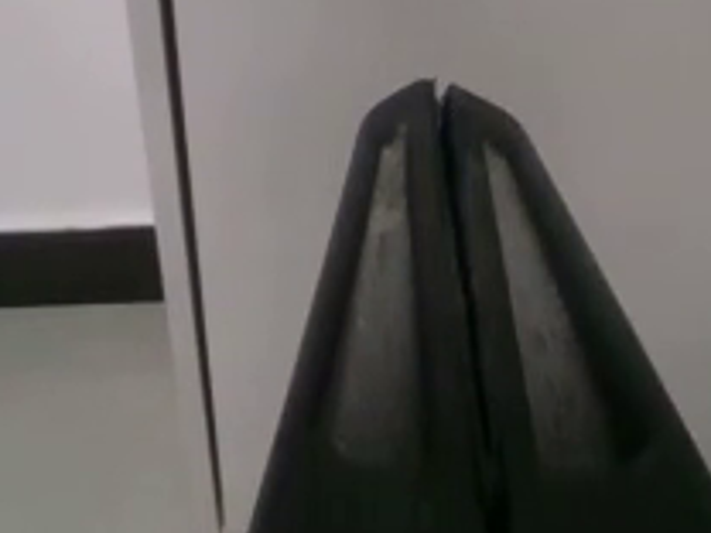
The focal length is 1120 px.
Give me the depth of the point at column 83, row 339.
Answer:
73.7 cm.
Give me the depth of the point at column 42, row 435.
Answer:
69.3 cm.
Give me the depth of the point at column 104, row 456.
Answer:
68.3 cm.
Give me the depth of the point at column 29, row 117.
Answer:
64.3 cm.
Give me the depth of the point at column 702, row 59.
Answer:
31.5 cm.
Give me the depth of the point at column 152, row 442.
Answer:
69.2 cm.
Estimate how far from the lens the point at column 210, row 408 is.
Answer:
40.0 cm.
If I drew a straight line from the point at column 210, row 408 to the point at column 42, row 435, how long would it be?
Answer:
32.8 cm.
